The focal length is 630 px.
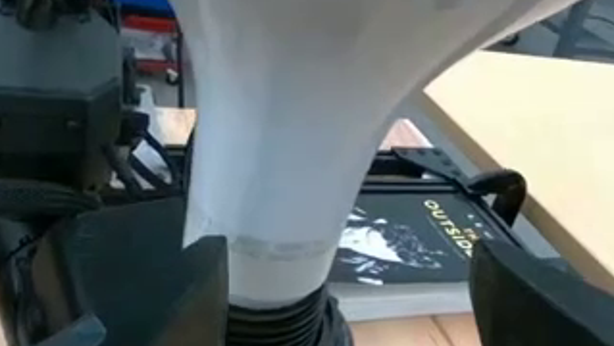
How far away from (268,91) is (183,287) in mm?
43

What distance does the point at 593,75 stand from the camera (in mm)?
1078

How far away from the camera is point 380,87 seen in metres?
0.113

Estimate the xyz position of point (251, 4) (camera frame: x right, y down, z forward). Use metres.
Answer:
(-0.009, -0.027, 0.099)

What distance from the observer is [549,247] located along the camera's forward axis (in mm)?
603

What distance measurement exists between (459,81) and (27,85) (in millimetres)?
753

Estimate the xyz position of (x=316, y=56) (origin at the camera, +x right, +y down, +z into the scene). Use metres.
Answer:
(0.002, -0.020, 0.105)

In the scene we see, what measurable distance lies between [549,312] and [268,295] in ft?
0.242

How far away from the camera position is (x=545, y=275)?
0.293ft

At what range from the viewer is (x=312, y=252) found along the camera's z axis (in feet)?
0.456

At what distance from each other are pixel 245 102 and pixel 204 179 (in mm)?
24

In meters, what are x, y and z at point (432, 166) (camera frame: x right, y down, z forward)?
(0.126, -0.007, 0.631)

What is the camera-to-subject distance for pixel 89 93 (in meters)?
0.228

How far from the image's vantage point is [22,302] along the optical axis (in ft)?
0.755

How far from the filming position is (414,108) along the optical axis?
2.740 feet

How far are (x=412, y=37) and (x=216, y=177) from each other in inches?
2.00

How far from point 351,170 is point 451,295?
37.2cm

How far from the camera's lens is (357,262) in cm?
47.6
